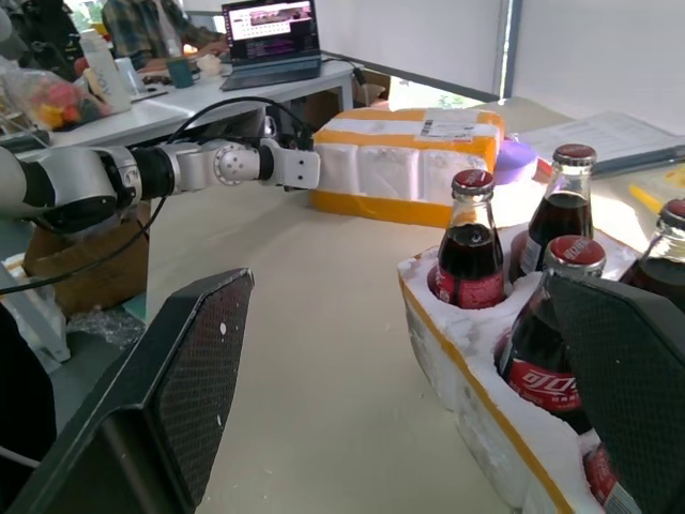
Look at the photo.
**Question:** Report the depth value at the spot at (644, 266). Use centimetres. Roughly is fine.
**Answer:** roughly 24 cm

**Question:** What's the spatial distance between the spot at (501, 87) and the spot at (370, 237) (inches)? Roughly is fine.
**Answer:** roughly 26 in

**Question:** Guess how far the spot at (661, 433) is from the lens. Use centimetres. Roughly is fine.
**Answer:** roughly 6 cm

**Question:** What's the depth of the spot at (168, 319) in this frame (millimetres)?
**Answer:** roughly 70 mm

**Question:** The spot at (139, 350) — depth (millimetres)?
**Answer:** roughly 65 mm

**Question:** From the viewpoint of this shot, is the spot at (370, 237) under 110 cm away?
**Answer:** yep

